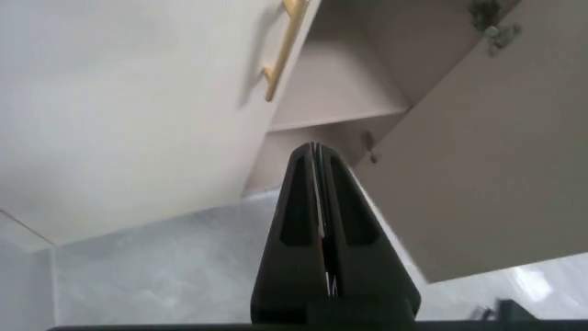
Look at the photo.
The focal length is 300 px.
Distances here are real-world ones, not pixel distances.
Q: How far does the spot at (x=44, y=263) sit from the spot at (x=172, y=131)? Say it as you would aloud.
A: Fifty centimetres
Q: what depth is the spot at (x=163, y=290) at
Say it as you would aloud.
A: Seventy-three centimetres
Q: Estimate the extra distance from the camera to the spot at (x=436, y=23) compared with the spot at (x=172, y=131). Say it as you would aloud.
A: Eighteen centimetres
Q: Compared with the spot at (x=110, y=103), is the spot at (x=44, y=263) closer to the camera?
A: Nope
Q: Do you think the spot at (x=59, y=184) or the spot at (x=466, y=104) is closer to the camera?
A: The spot at (x=59, y=184)
Q: Please estimate how far the spot at (x=59, y=184) lies from the spot at (x=110, y=103). Say it as you would aloud.
A: Eighteen centimetres
Q: Can you estimate how far the spot at (x=436, y=23) is from the spot at (x=466, y=104)? Say it as you would aloud.
A: Seventeen centimetres
